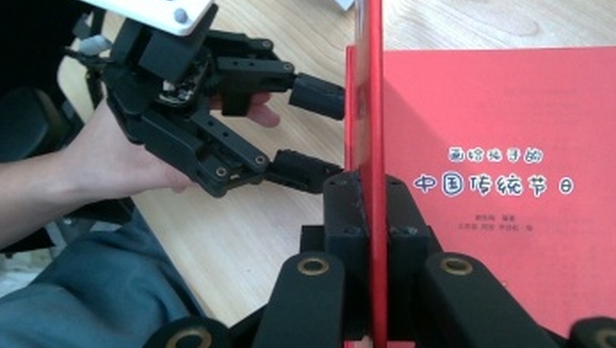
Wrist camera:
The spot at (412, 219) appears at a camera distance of 3 inches.
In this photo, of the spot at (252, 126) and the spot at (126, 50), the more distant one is the spot at (252, 126).
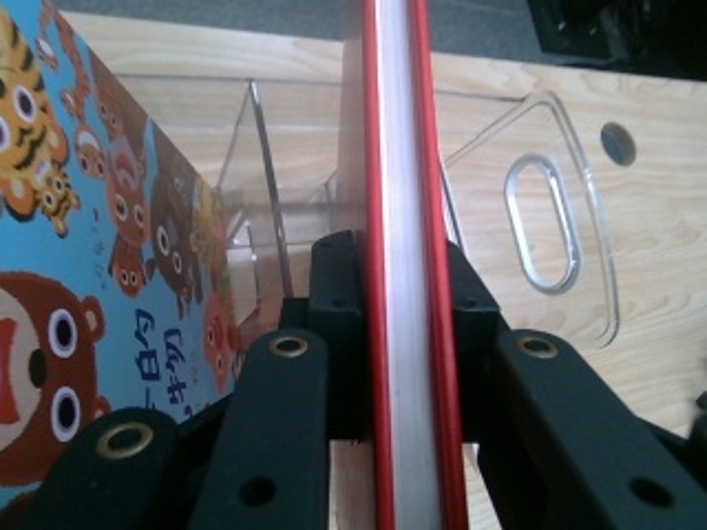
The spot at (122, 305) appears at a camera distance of 6 inches.
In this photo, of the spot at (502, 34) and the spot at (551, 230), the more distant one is the spot at (502, 34).
